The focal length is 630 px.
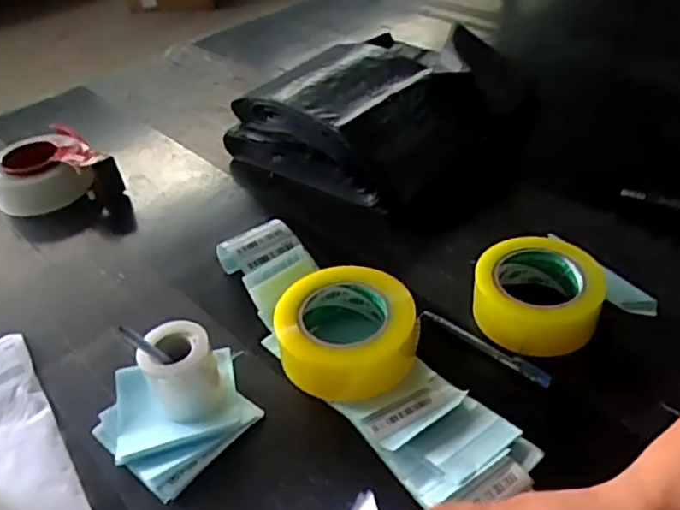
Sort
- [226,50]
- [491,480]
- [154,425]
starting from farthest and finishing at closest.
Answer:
[226,50], [154,425], [491,480]

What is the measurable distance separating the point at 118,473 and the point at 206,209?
0.367 m

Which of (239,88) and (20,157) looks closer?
(20,157)

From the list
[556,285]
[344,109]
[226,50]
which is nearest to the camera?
[556,285]

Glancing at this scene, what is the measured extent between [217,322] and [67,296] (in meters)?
0.183

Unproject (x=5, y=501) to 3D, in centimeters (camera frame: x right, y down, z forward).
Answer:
(-26.5, 19.5, 49.9)

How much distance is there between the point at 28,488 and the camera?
50.7cm

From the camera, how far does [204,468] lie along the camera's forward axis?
0.504m

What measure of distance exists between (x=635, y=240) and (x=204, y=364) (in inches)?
18.78

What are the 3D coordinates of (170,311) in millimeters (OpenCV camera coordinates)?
(-176, 58, 654)

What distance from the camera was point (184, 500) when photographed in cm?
48.6

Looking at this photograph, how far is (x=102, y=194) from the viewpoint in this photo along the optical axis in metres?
0.835

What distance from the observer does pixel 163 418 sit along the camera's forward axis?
1.778ft

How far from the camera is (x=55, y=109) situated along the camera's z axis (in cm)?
105.1

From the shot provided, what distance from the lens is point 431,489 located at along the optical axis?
46.3 cm

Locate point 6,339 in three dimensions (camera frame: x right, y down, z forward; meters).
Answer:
(-0.337, 0.085, 0.636)

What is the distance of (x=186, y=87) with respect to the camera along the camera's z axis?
1.127 metres

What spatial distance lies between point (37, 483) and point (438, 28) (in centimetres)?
113.2

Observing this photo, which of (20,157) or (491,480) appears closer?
(491,480)

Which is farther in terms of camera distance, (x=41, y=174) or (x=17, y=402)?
(x=41, y=174)

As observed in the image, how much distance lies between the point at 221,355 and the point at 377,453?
0.180 meters

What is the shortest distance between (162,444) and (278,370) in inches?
4.73

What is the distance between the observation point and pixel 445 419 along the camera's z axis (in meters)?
0.504
